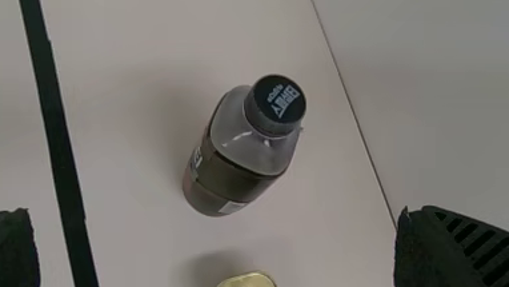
- the nearby bottle seen at (227, 172) real width: 6.6 centimetres
